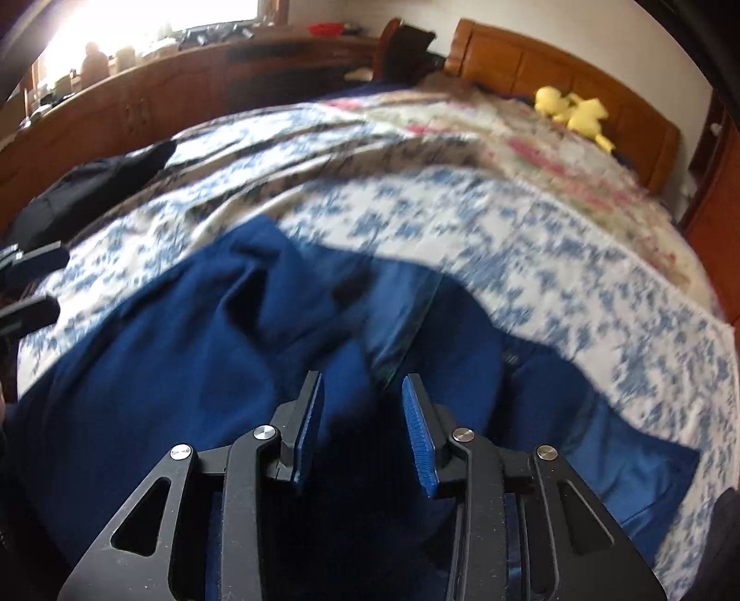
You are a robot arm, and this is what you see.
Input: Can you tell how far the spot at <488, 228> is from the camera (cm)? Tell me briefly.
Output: Somewhere near 32.8 cm.
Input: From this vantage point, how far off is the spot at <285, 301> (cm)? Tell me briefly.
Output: About 18.6 cm from the camera.
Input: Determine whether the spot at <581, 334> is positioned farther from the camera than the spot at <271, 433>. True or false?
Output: true
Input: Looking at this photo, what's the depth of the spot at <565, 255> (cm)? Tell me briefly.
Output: 31.8 cm.
